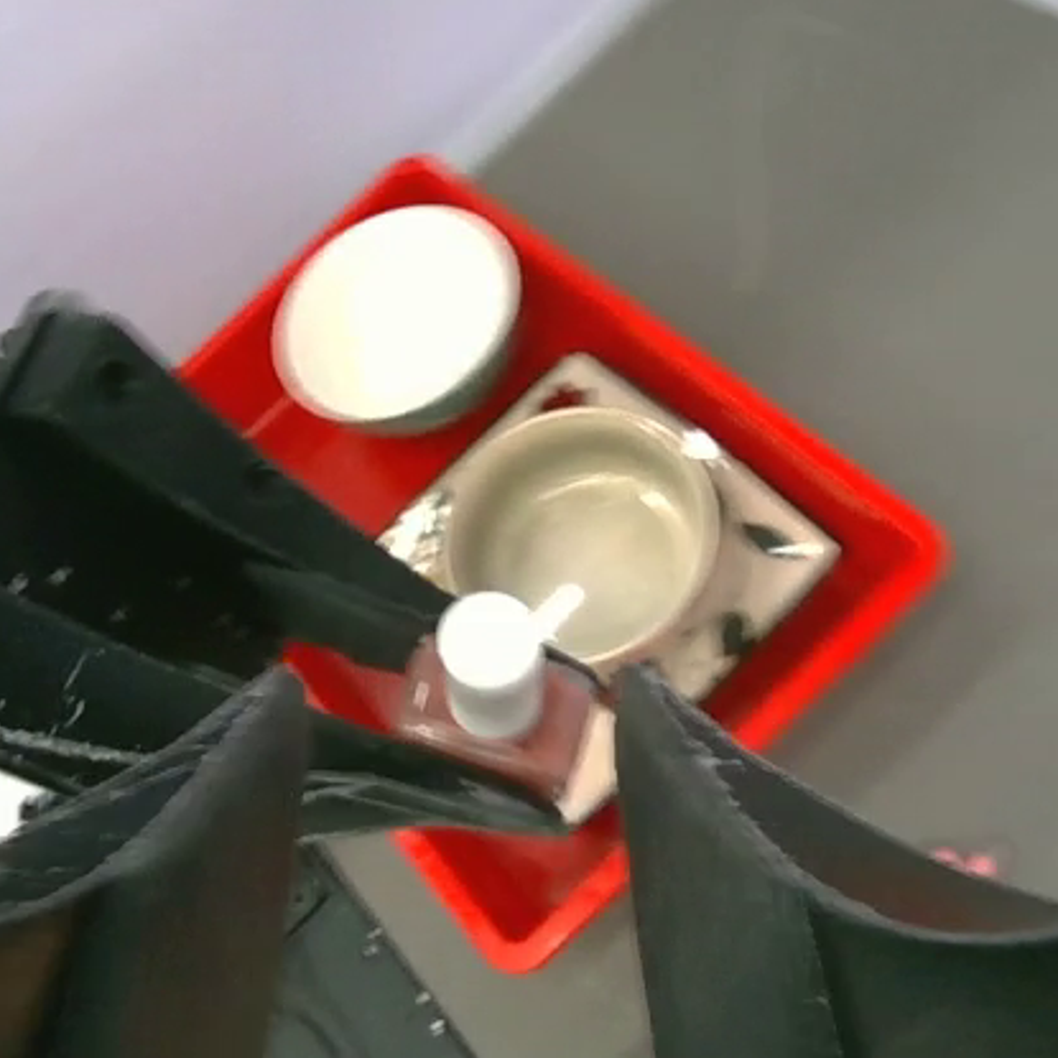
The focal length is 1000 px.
Between the white cap seen at [490, 641] and the white bowl seen at [398, 312], the tinier object in reality is the white cap.
The metal bowl seen at [587, 516] is placed, relative to the white bowl seen at [398, 312], to the right in this shot.
In image terms, the vertical direction the white cap seen at [490, 641] must move to reach the white bowl seen at [398, 312] is up.
The white bowl seen at [398, 312] is the target; the vertical direction the metal bowl seen at [587, 516] needs to travel in the image is up.
With the white cap seen at [490, 641] as reference, camera depth of the white bowl seen at [398, 312]: farther.
the depth move for the white cap seen at [490, 641] to reach the metal bowl seen at [587, 516], relative to the camera, is farther
